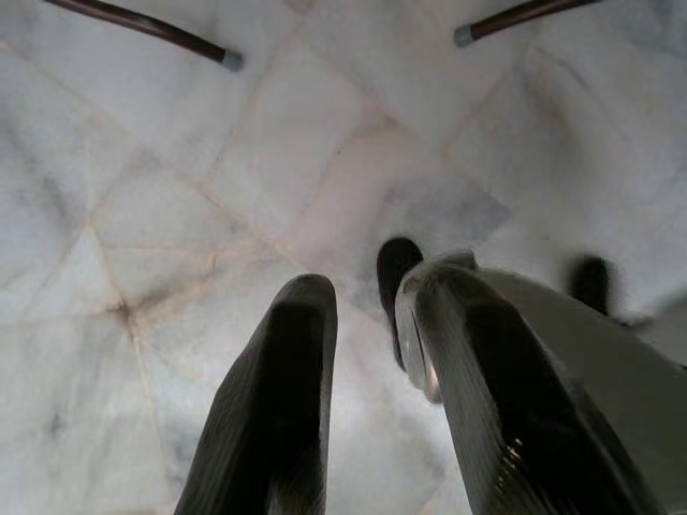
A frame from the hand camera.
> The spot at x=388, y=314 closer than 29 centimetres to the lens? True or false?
False
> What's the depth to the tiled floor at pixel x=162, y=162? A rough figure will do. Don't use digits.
Sixty-six centimetres
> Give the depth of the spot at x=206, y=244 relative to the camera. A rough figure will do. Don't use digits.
Sixty-six centimetres
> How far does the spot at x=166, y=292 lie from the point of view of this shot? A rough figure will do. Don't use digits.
Sixty-seven centimetres
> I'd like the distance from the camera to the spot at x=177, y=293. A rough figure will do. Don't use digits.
Sixty-seven centimetres
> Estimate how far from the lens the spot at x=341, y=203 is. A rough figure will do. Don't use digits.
Sixty-five centimetres
